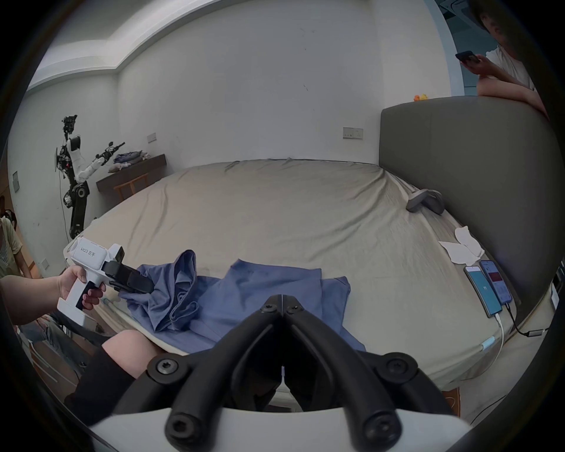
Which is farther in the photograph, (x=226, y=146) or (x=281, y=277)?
(x=226, y=146)

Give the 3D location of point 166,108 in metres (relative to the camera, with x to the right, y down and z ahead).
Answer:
(-1.254, -1.281, 1.224)

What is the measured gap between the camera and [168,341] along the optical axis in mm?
180

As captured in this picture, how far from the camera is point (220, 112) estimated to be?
4.090 feet

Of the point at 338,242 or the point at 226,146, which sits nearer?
the point at 338,242

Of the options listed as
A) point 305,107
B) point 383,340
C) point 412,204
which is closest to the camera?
point 383,340

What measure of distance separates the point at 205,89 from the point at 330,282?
1821 millimetres

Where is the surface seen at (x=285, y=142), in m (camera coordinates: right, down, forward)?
(0.022, -0.728, 1.338)

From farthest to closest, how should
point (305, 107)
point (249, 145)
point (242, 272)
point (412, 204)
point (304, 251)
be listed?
point (249, 145) > point (305, 107) > point (412, 204) > point (304, 251) > point (242, 272)

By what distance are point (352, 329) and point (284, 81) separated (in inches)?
62.66

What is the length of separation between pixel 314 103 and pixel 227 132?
816 millimetres

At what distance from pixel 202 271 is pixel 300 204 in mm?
387

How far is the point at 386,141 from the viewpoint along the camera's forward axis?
3.283ft

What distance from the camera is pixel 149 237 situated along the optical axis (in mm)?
450

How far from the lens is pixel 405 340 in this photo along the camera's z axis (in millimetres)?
169

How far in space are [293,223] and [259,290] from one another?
24.7 cm

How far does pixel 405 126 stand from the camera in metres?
0.695

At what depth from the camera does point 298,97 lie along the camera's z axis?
1110 mm

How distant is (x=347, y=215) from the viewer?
1.625 feet

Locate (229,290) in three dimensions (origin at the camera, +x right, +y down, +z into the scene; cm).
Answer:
(-9.2, 11.2, 27.0)

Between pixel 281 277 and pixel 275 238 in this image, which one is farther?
pixel 275 238

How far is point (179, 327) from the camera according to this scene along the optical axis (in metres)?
0.201

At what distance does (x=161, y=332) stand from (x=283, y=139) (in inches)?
58.24
